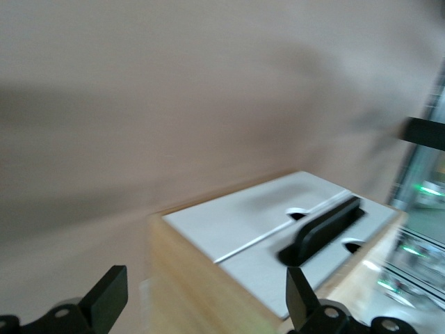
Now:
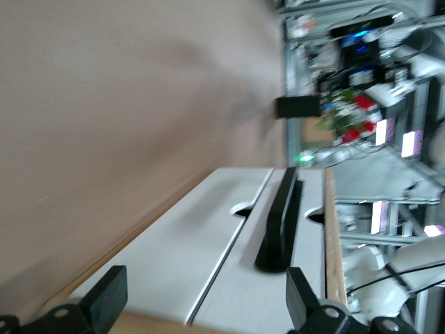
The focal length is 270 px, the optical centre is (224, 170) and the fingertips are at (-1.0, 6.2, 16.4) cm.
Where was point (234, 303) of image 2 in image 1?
[249, 267]
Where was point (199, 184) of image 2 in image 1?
[279, 178]
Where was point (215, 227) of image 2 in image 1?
[268, 217]
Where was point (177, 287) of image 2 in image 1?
[221, 241]
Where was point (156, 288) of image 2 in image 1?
[209, 235]
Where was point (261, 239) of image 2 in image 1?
[291, 239]
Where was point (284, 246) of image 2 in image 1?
[303, 252]
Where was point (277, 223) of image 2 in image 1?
[304, 233]
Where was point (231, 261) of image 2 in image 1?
[264, 243]
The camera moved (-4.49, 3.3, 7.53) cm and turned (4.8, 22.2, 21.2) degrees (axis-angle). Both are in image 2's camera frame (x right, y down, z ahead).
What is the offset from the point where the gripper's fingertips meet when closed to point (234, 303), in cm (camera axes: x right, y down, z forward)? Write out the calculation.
Match in image 1: (249, 267)
Lens distortion: small
Without the rotation = (249, 267) rotated by (-4.8, -22.2, -21.2) degrees = (184, 298)
Parallax in x = 184 − 234 = -50 px
Pixels from centre = 184 − 224 = -40 px
Depth = (focal length × move right − pixels from centre × move ahead) / parallax = (270 × (-4.49) − (-40) × 7.53) / (-50) = (-1212.3 − (-301.2)) / (-50) = -911.1 / (-50) = 18.2 cm
Right of the camera = (x − centre x) × depth / focal length = (234 − 224) × 18.2 / 270 = 0.7 cm
Down from the camera = (y − centre y) × depth / focal length = (303 − 170) × 18.2 / 270 = 9.0 cm
Offset = (right, down, depth) − fingertips = (0.7, 9.0, 18.2) − (-1.0, 6.2, 16.4) = (1.7, 2.8, 1.8) cm
Between the fingers? no
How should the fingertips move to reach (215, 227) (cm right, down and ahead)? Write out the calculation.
Match in image 1: (268, 217)
Lens distortion: small
Without the rotation = (268, 217) rotated by (-4.8, -22.2, -21.2) degrees = (183, 240)
Parallax in x = 183 − 215 = -32 px
Pixels from centre = 183 − 224 = -41 px
Depth = (focal length × move right − pixels from centre × move ahead) / parallax = (270 × (-4.49) − (-41) × 7.53) / (-32) = (-1212.3 − (-308.73)) / (-32) = -903.57 / (-32) = 28.2 cm
Right of the camera = (x − centre x) × depth / focal length = (215 − 224) × 28.2 / 270 = -0.9 cm
Down from the camera = (y − centre y) × depth / focal length = (227 − 170) × 28.2 / 270 = 6.0 cm
Offset = (right, down, depth) − fingertips = (-0.9, 6.0, 28.2) − (-1.0, 6.2, 16.4) = (0.1, -0.2, 11.8) cm
Between the fingers? no
